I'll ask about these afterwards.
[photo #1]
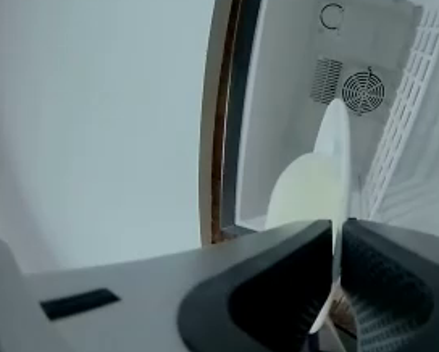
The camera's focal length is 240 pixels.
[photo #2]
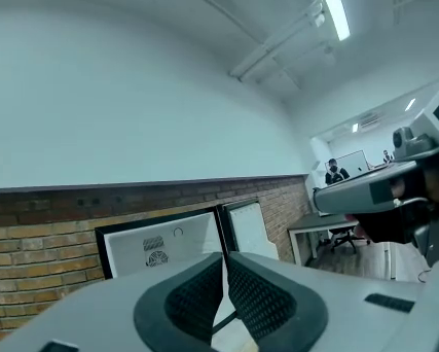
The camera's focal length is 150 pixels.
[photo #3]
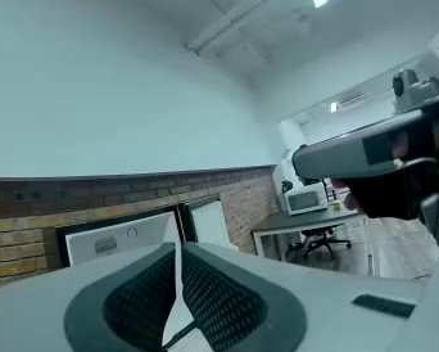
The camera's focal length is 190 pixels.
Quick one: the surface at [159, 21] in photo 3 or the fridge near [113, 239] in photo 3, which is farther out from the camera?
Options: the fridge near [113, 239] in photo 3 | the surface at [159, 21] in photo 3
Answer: the surface at [159, 21] in photo 3
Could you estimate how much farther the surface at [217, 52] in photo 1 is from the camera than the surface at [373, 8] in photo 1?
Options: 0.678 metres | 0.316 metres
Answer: 0.316 metres
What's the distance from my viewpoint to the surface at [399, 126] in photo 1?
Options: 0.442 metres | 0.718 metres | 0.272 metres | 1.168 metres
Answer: 0.272 metres
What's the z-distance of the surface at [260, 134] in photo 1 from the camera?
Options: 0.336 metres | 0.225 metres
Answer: 0.336 metres
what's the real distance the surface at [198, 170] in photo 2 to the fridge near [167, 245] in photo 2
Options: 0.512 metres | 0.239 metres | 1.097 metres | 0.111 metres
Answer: 0.512 metres
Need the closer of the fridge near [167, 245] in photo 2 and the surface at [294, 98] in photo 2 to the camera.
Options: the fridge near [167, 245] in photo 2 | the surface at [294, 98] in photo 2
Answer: the fridge near [167, 245] in photo 2
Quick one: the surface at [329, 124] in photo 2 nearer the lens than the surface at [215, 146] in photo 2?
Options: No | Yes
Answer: No
